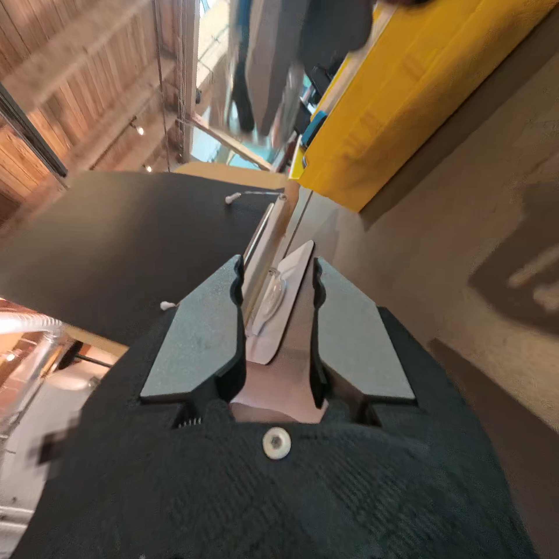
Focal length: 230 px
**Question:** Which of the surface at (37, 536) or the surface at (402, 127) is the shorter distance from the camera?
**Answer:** surface at (37, 536)

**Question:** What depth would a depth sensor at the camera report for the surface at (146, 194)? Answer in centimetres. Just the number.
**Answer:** 40.1

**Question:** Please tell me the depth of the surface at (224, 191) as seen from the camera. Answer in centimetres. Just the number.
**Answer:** 38.4

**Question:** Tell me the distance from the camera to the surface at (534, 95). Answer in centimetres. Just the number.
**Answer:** 16.0

